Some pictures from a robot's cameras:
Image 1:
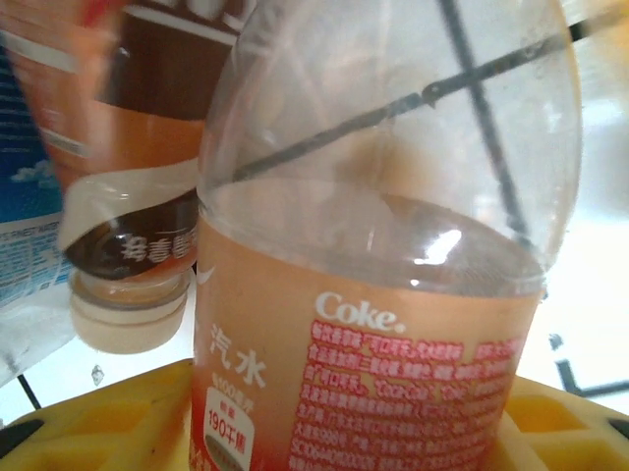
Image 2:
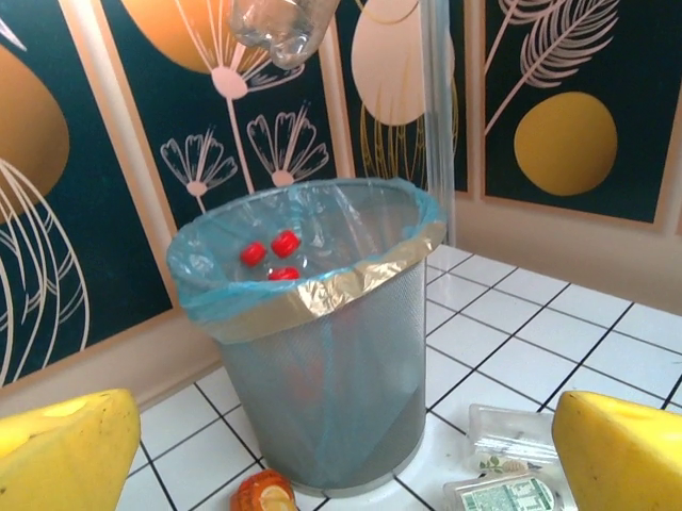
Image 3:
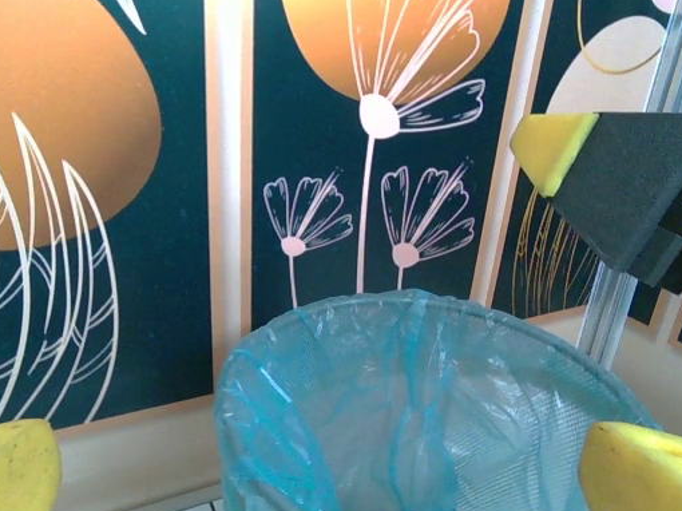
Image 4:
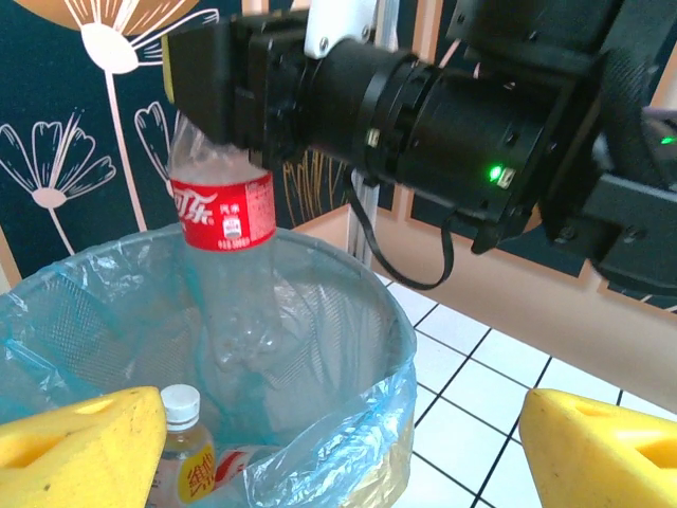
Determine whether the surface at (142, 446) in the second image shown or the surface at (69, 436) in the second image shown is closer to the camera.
surface at (69, 436) in the second image shown

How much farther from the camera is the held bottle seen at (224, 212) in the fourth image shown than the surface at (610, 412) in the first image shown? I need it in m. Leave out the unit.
0.186

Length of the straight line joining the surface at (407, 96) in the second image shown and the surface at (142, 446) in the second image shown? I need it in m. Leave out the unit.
0.757

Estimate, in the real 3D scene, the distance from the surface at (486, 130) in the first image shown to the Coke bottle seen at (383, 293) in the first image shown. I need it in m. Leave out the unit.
0.076

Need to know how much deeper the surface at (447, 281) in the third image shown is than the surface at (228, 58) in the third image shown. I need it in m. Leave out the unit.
0.233

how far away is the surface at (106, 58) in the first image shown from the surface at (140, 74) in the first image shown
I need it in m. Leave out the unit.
0.006

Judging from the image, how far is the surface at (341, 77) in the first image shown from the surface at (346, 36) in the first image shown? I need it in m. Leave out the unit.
0.009

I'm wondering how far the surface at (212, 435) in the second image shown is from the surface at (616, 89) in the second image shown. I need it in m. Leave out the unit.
0.779

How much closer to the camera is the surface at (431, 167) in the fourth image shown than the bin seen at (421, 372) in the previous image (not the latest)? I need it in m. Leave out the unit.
0.275

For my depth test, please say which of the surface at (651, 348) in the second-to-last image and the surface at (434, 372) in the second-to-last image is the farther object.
surface at (651, 348) in the second-to-last image

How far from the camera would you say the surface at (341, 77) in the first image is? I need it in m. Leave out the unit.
0.096

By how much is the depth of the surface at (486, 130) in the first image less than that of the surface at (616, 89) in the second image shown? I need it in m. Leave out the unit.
0.541

